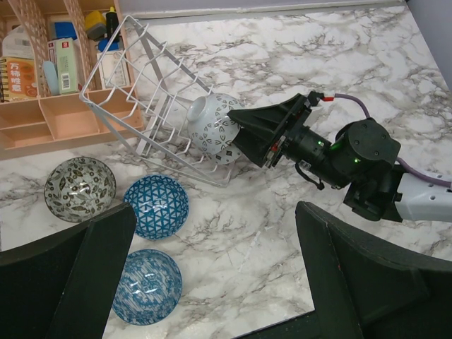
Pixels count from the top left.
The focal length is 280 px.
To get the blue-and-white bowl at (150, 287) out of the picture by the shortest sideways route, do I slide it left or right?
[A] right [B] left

B

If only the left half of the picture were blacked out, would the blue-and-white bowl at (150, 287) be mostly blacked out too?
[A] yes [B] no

A

